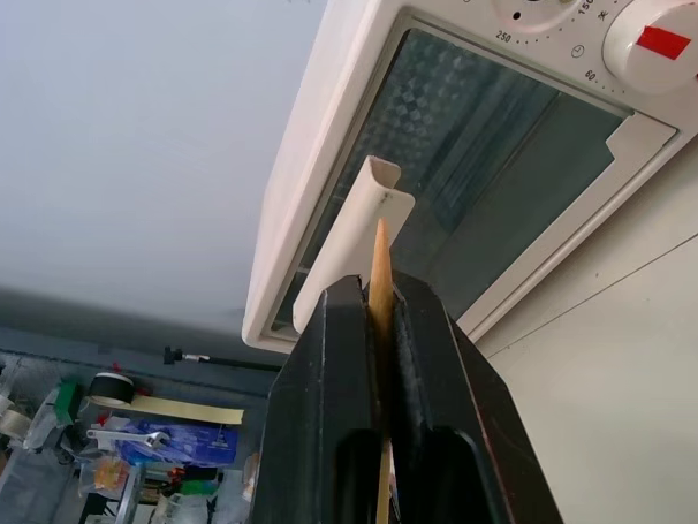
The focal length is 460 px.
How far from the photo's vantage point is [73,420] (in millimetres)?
1070

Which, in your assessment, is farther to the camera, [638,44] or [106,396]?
[106,396]

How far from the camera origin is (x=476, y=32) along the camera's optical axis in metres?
0.210

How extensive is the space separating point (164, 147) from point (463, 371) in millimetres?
760

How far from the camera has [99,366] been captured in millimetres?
1022

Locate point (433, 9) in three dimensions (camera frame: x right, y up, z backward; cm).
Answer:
(3.8, 11.4, -20.4)

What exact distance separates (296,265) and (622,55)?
0.716ft

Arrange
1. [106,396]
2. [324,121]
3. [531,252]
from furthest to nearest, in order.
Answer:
[106,396] → [531,252] → [324,121]

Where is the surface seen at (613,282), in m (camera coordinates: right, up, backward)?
(0.171, -0.013, -0.293)

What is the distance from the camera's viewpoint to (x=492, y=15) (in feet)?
0.668

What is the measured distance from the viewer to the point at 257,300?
350 millimetres

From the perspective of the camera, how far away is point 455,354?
0.218ft

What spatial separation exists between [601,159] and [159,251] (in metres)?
0.824

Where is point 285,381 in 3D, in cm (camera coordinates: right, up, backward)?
(-0.9, -1.7, -6.6)

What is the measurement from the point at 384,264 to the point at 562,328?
0.292 metres

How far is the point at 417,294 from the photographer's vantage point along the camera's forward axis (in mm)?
78

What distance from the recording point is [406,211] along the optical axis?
0.253 meters

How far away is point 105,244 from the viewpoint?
2.894 feet

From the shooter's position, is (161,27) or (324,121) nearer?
(324,121)

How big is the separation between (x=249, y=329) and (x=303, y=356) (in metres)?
0.318

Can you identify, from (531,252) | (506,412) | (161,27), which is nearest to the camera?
(506,412)

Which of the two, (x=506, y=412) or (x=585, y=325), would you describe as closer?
(x=506, y=412)

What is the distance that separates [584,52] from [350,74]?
0.365ft
